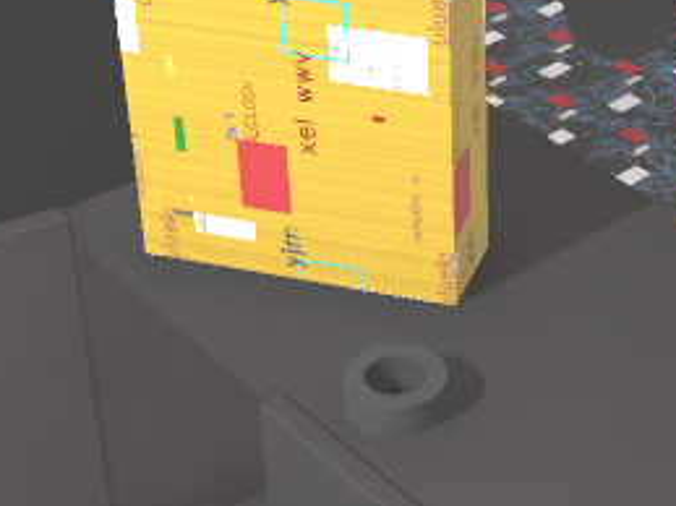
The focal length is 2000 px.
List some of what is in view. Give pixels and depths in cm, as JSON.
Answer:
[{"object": "box", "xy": [301, 6], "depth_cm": 102.4}]

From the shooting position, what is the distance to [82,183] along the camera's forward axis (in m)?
1.820

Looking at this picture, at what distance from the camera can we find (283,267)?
1.124 meters

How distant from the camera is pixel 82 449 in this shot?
4.212 feet

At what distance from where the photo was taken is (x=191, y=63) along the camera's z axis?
1069 mm

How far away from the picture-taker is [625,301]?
109.2 centimetres
